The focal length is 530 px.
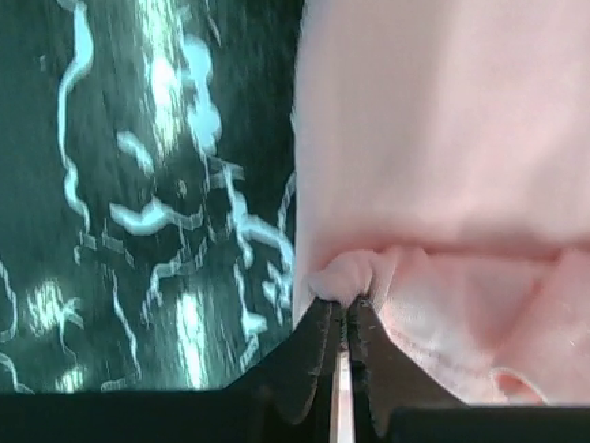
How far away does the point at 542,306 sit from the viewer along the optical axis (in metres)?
0.146

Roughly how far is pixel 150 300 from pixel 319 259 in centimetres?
5.8

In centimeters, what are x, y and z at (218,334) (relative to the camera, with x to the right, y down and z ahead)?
(-2.5, 3.8, 17.9)

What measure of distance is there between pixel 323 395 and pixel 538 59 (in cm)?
9.2

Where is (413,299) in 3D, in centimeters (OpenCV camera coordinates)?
(3.3, 2.2, 14.6)

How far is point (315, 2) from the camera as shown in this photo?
0.117 metres

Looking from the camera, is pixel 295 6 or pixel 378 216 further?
pixel 378 216

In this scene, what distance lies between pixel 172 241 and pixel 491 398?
107 mm

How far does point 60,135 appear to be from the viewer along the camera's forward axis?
139mm

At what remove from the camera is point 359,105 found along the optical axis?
128 millimetres

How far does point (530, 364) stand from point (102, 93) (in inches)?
5.35

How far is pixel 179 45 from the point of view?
125mm

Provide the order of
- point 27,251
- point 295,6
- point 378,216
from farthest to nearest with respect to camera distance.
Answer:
point 27,251, point 378,216, point 295,6

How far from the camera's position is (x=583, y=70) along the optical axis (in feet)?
0.394

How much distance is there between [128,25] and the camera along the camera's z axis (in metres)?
0.123

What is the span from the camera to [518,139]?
129 millimetres

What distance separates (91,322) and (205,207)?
0.200ft

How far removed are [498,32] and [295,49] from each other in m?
0.046

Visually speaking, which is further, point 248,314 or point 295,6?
point 248,314

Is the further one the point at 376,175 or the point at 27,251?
the point at 27,251

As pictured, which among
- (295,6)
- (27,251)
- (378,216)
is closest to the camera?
(295,6)

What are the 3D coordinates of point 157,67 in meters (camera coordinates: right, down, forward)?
(-0.032, -0.036, 0.128)

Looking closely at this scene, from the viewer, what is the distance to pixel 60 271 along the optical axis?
166 mm
